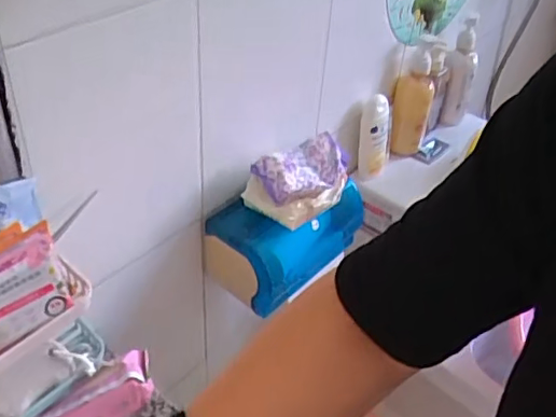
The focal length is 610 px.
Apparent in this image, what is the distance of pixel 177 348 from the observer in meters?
1.044

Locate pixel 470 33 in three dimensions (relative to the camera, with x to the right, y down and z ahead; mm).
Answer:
(378, -343, 1178)

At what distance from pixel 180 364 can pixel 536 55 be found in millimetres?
1239

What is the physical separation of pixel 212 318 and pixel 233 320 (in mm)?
38

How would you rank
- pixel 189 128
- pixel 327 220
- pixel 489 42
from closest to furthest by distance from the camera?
pixel 189 128 → pixel 327 220 → pixel 489 42

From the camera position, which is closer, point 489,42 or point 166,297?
point 166,297

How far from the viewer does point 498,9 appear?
4.464 ft

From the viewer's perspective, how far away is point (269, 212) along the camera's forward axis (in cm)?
85.5

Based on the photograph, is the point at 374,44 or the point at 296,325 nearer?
the point at 296,325

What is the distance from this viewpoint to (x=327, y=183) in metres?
0.873

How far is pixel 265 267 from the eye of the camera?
2.844 feet

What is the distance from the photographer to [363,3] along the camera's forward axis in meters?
0.989

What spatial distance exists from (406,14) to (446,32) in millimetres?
161

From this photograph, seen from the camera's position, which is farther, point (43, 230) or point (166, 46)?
point (166, 46)

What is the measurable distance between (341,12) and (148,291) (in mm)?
530

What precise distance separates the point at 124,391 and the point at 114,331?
1.088ft

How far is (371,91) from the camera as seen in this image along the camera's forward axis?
1.229 m

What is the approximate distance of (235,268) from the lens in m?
0.873

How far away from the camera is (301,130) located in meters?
1.208

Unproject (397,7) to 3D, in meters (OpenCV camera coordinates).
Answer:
(0.201, -0.340, 1.013)

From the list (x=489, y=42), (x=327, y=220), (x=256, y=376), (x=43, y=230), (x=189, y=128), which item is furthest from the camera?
(x=489, y=42)

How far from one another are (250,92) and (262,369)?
0.719 metres

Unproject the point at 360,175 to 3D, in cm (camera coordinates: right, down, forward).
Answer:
(15.5, -6.3, 114.2)
